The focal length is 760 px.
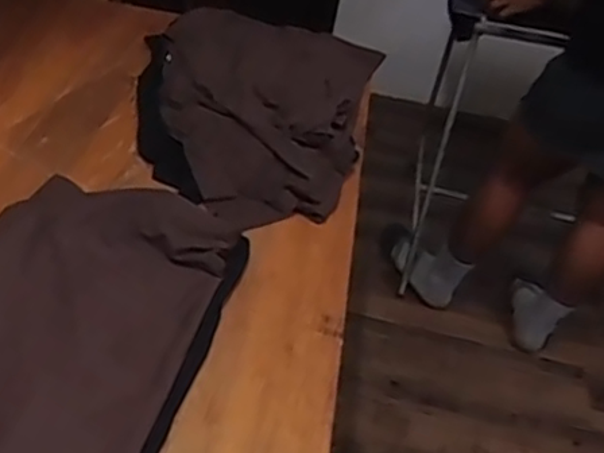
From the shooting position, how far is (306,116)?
1.216 m

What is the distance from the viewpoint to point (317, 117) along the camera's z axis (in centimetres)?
123.6

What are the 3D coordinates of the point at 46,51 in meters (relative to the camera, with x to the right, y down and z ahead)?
(-0.502, -0.344, 1.433)

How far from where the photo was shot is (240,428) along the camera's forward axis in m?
0.893

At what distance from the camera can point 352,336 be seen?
2.059 metres

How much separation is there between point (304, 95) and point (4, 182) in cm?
54.5

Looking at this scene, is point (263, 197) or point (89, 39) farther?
point (89, 39)

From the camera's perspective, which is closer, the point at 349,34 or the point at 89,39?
the point at 89,39

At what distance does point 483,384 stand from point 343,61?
39.85 inches

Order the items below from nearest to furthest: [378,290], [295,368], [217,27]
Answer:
[295,368], [217,27], [378,290]

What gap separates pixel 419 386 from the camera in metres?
2.006

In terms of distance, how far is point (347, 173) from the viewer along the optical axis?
4.227 ft

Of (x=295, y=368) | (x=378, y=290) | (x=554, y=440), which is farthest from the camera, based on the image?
(x=378, y=290)

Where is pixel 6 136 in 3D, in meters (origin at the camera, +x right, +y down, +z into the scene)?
(-0.487, -0.147, 1.197)

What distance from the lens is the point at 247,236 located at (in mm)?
1118

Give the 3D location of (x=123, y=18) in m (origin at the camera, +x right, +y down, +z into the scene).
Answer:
(-0.368, -0.430, 1.515)

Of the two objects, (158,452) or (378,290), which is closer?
(158,452)

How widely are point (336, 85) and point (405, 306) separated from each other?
3.163 ft

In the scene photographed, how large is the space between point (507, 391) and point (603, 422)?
246mm

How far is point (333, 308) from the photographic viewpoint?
1.063 metres

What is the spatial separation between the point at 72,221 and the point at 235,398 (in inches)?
12.84

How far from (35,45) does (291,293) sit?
76.3 cm

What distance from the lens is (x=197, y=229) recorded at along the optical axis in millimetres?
1048
